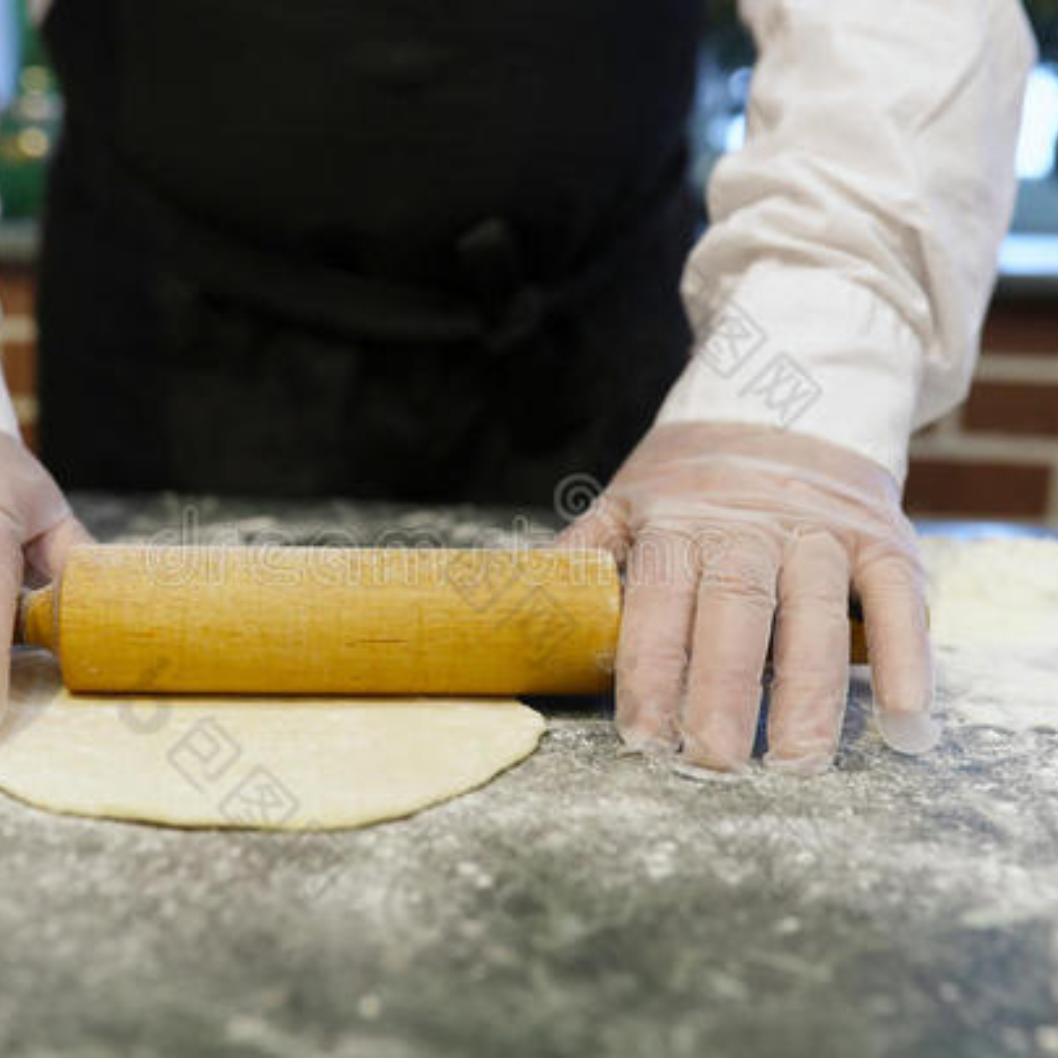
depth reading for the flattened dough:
55.5 cm
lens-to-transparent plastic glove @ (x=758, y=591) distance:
58.2 cm
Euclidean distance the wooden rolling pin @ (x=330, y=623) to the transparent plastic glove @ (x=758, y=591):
13.4 cm
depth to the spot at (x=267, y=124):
76.2 cm
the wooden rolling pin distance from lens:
58.0 cm
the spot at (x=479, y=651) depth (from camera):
58.4 cm
